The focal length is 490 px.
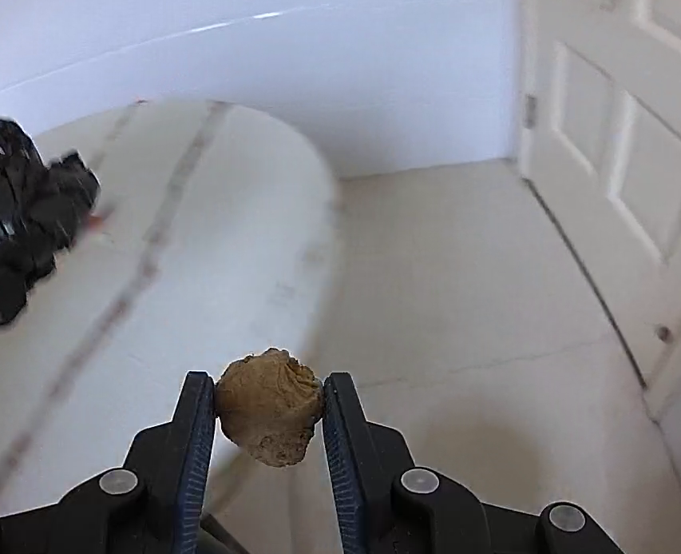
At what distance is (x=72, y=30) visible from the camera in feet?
3.521

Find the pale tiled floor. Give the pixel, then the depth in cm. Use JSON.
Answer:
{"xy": [469, 310], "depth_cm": 112.9}

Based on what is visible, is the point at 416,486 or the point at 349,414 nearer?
the point at 416,486

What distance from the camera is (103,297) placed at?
293 millimetres

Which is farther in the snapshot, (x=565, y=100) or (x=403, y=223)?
(x=403, y=223)

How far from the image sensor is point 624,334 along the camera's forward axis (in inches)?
39.03

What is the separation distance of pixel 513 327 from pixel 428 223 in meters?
0.411

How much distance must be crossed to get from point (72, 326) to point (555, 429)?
0.899 m

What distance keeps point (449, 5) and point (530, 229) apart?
64.5 centimetres

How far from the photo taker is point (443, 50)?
1.270 m

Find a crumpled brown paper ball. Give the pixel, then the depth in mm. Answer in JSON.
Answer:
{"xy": [269, 418], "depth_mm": 112}

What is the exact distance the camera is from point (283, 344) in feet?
0.837

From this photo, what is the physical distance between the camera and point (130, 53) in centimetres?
115.6

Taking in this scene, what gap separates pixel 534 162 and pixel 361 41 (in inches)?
24.07

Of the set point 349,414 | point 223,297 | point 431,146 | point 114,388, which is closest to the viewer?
point 349,414

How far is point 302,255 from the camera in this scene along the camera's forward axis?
30.2cm

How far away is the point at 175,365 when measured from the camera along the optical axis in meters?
0.249

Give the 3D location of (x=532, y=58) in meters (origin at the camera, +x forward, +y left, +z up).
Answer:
(1.206, -0.552, 0.590)

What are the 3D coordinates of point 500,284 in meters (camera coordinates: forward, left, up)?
(1.174, -0.394, -0.018)
